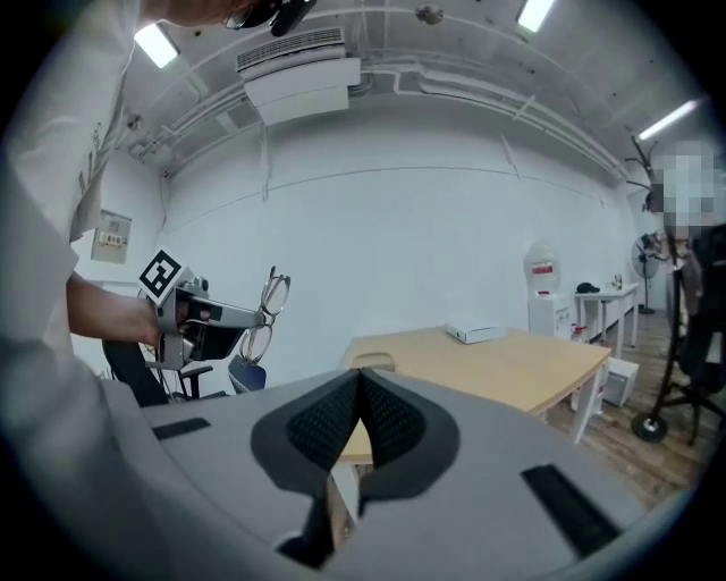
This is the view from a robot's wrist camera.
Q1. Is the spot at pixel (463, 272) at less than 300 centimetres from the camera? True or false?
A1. True.

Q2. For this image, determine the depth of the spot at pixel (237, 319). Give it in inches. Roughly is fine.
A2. 8

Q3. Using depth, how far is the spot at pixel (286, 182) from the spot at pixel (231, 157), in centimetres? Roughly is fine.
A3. 99

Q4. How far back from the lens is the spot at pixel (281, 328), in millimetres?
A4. 1316

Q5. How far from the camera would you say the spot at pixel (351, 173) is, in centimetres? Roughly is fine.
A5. 138

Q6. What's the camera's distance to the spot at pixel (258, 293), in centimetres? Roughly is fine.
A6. 134

